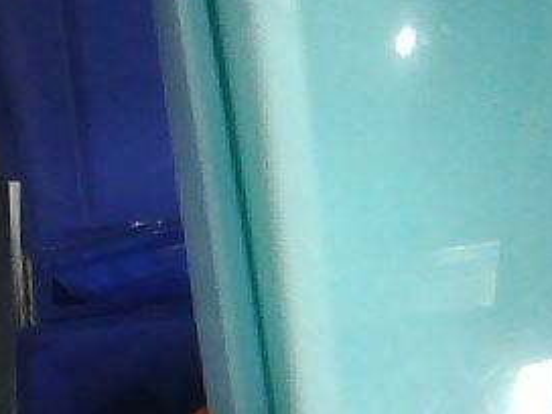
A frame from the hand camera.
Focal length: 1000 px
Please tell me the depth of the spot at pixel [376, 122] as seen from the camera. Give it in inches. The spot at pixel [376, 122] sits about 9.3 in away.
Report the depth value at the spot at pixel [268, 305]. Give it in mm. 119 mm from the camera.
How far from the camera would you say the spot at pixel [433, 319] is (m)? The spot at pixel [433, 319] sits about 0.240 m away.
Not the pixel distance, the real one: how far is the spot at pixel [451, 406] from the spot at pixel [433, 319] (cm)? About 2.1 cm apart.
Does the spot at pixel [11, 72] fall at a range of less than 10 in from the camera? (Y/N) N
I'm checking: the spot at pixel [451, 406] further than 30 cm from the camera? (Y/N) N
